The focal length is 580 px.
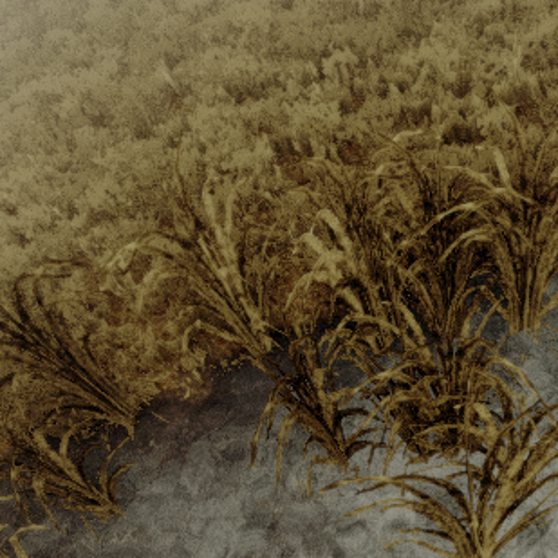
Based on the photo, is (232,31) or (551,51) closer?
(551,51)

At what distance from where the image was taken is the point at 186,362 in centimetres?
494

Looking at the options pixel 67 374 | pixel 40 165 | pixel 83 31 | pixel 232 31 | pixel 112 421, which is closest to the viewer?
pixel 67 374

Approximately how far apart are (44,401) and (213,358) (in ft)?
4.36

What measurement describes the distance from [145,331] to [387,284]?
2507mm

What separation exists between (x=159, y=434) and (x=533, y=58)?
5170 millimetres

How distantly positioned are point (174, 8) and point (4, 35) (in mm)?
4007

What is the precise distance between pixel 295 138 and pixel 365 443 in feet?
11.4

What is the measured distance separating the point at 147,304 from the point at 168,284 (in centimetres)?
45

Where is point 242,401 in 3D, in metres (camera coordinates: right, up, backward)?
(-0.27, -0.94, -4.62)

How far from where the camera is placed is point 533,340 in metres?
4.19

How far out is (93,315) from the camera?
5.49 m

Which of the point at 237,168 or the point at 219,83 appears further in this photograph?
the point at 219,83

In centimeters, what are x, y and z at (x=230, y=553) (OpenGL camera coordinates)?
(-31, -180, -400)

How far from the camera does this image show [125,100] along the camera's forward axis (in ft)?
23.7

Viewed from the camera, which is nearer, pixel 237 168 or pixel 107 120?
pixel 237 168

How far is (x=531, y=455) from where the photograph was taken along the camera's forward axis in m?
3.02

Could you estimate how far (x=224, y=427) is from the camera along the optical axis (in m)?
4.54

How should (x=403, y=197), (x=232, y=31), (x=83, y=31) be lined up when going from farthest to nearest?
1. (x=83, y=31)
2. (x=232, y=31)
3. (x=403, y=197)

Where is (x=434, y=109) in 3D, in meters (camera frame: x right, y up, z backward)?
(1.56, 1.70, -5.58)

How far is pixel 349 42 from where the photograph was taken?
6.96 meters

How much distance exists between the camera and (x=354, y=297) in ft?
12.6

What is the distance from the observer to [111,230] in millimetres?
6038
